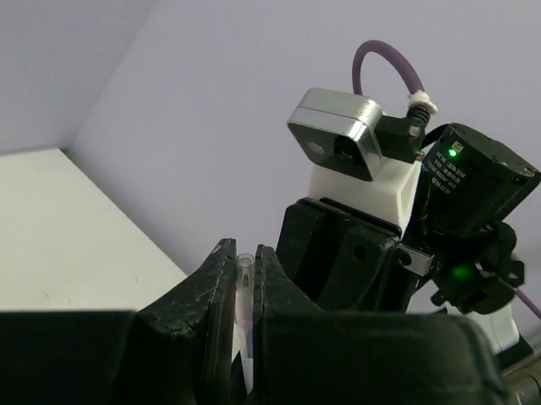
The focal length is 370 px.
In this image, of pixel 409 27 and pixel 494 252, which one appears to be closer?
pixel 494 252

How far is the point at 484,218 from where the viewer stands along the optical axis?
218 millimetres

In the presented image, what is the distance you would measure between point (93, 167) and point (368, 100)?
2.893 feet

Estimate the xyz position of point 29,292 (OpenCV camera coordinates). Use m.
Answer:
(-0.378, 0.141, 0.565)

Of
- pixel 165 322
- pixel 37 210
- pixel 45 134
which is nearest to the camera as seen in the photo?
pixel 165 322

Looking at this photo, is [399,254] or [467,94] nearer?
[399,254]

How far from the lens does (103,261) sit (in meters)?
0.713

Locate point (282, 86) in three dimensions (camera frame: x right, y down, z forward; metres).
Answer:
(0.023, -0.232, 0.748)

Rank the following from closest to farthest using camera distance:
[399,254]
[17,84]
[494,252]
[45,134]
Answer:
[399,254]
[494,252]
[17,84]
[45,134]

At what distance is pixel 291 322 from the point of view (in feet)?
0.110

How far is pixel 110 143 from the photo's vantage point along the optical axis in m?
0.878

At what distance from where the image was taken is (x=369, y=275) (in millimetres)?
168

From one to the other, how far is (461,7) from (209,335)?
75.6 cm

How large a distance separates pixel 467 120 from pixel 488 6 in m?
0.186

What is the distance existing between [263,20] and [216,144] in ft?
0.873

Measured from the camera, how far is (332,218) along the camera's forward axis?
0.627ft

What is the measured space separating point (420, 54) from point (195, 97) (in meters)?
0.450

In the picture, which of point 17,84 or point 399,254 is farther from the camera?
point 17,84

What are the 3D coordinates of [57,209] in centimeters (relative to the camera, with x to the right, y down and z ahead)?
(-42.6, 1.3, 72.7)

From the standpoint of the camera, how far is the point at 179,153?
83.7cm

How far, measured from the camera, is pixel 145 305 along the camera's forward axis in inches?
27.83

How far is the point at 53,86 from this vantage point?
0.687 metres

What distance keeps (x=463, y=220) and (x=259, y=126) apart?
0.599 metres
